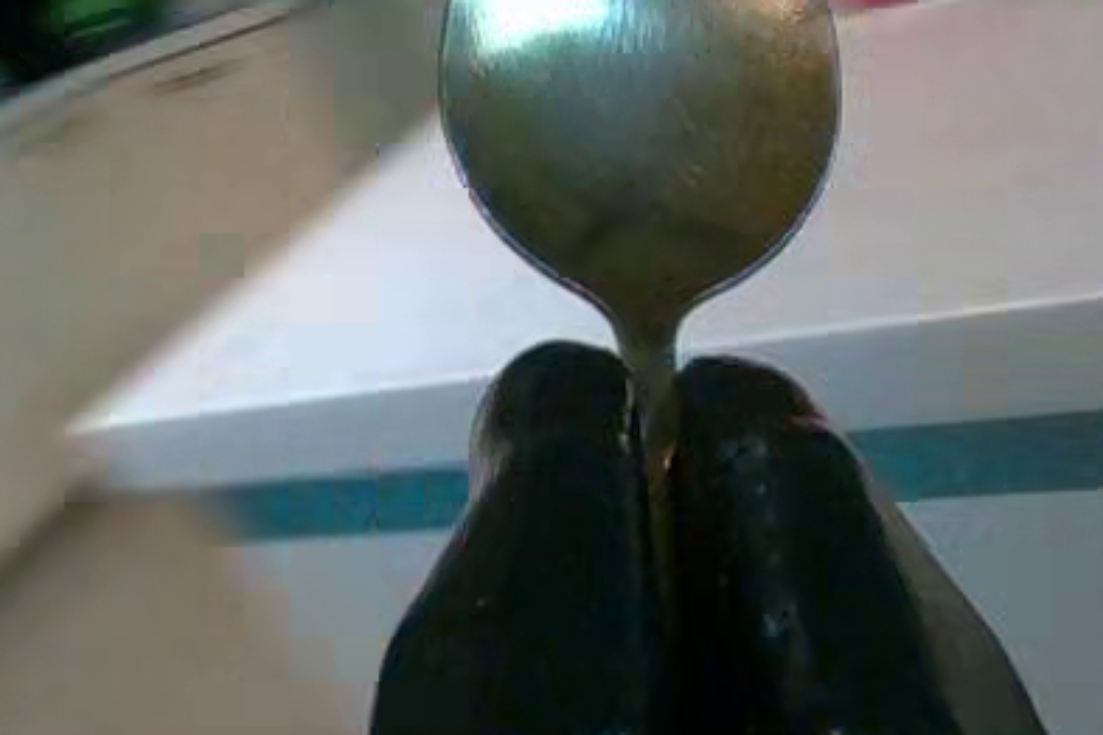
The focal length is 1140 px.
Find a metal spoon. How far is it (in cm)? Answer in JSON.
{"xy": [641, 68], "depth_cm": 10.9}
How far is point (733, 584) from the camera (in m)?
0.068
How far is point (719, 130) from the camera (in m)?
0.110
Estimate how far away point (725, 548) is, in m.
0.070
